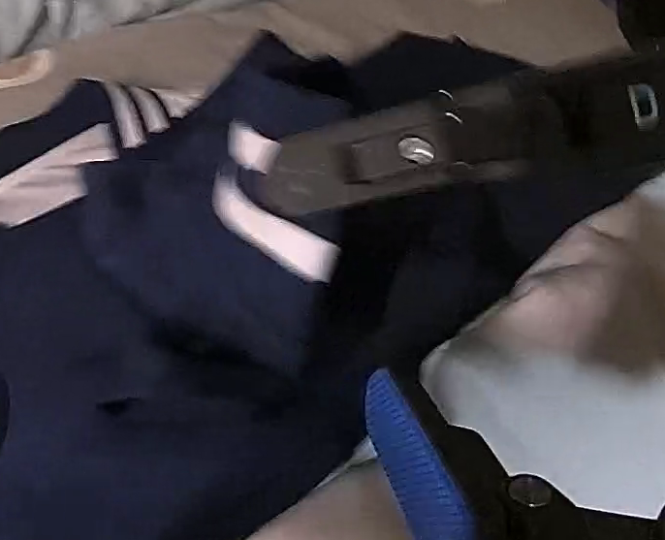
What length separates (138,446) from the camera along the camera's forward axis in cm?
16.4

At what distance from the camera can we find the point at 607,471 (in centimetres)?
14.9

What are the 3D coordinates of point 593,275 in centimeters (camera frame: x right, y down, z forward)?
(8.8, 0.4, 18.5)

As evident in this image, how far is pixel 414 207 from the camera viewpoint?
22.9cm

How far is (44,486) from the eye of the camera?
15.3cm

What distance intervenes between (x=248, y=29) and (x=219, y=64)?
66 millimetres

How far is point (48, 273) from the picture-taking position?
0.741 ft

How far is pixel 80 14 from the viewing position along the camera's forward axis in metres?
0.409

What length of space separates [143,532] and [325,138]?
0.108 meters

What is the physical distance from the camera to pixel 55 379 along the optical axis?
0.621 ft

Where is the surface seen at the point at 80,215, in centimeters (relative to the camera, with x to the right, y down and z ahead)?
(-11.1, -2.3, 24.8)

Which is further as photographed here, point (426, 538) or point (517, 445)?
point (517, 445)

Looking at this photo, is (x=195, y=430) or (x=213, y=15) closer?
(x=195, y=430)

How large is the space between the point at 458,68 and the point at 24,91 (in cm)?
29.3

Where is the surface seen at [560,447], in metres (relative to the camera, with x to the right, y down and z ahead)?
(0.064, 0.048, 0.150)

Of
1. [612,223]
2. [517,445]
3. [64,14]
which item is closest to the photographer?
[517,445]

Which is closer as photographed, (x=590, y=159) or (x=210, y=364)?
(x=590, y=159)

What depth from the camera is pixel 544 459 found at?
0.149 meters

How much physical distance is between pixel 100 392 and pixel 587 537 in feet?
0.519

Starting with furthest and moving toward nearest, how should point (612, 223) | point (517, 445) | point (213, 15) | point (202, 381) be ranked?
point (213, 15), point (612, 223), point (202, 381), point (517, 445)

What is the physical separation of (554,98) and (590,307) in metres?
0.099

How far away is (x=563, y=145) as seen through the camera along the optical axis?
0.322 feet

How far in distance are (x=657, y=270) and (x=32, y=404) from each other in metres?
0.226
